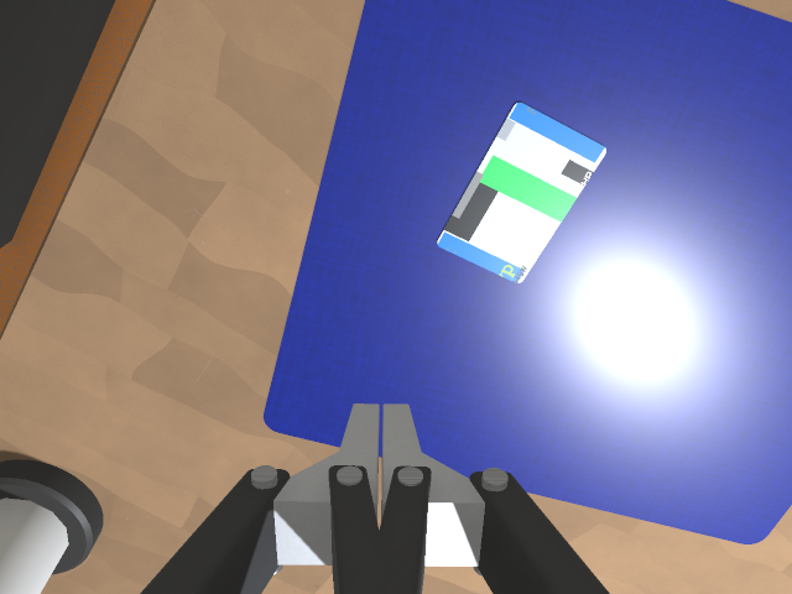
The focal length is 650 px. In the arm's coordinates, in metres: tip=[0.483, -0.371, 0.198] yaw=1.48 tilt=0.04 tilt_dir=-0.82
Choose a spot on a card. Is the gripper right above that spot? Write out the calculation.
Card: at (520, 193)
Spot straight below the gripper: (397, 164)
Offset right in the image ≈ 0.064 m
Offset up in the image ≈ -0.013 m
Image right, in the arm's axes = (cos(yaw), sin(yaw)) = (cos(1.48), sin(1.48)) = (0.091, 0.996)
Image up, in the arm's axes = (-sin(yaw), cos(yaw)) = (-0.996, 0.091)
Move = offset right × image right + offset up × image up = 0.064 × (0.091, 0.996) + (-0.013) × (-0.996, 0.091) = (0.019, 0.063) m
Target = tip + move = (0.483, -0.371) + (0.019, 0.063) = (0.502, -0.308) m
Length of the move = √(0.019² + 0.063²) = 0.066 m
Lined up (within 0.02 m)? 0.066 ≥ 0.02, so no
